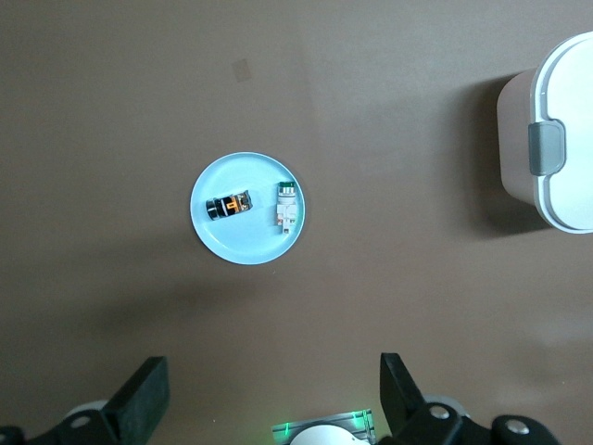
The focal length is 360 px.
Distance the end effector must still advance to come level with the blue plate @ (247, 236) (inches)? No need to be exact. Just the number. 17
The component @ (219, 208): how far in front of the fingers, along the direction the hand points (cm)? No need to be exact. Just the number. 41
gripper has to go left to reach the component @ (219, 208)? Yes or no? yes
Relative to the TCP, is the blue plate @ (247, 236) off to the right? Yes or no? no
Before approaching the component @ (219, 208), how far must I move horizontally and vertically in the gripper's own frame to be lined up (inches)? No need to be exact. 5 left, 2 up
